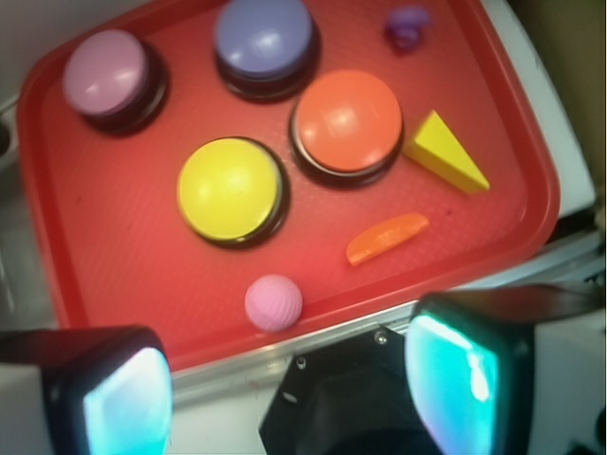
Input: Any idea how far the surface at (126,305) is from the surface at (469,234)? [m] Leave out the unit.
Output: 0.281
Input: From the camera's point of view, is the surface at (570,212) more than 0.09m away? (yes/no)
Output: yes
Input: How far is the surface at (469,234) from where the picture was taken? [m] Leave out the unit.
Output: 0.236
